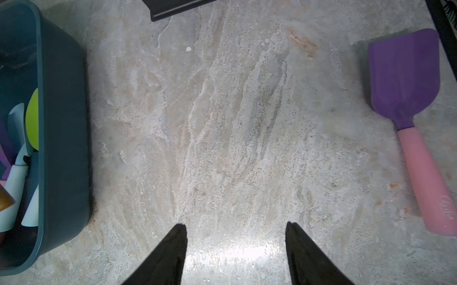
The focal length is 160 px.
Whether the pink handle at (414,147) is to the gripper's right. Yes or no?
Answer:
yes
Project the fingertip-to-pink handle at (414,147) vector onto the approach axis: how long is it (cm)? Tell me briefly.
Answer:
About 9.0 cm, forward only.
